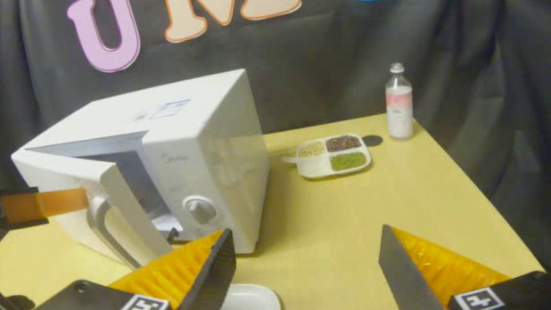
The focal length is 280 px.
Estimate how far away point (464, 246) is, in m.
0.33
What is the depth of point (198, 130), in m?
0.31
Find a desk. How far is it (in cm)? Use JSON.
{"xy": [346, 207], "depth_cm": 48.1}
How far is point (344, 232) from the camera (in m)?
0.42
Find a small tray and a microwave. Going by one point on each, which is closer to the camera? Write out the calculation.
Small tray: pixel (330, 157), depth ≈ 63.2 cm
Microwave: pixel (176, 143), depth ≈ 30.7 cm
Comparison: 30.7 < 63.2
Closer: microwave
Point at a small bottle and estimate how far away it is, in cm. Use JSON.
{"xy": [398, 101], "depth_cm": 60.2}
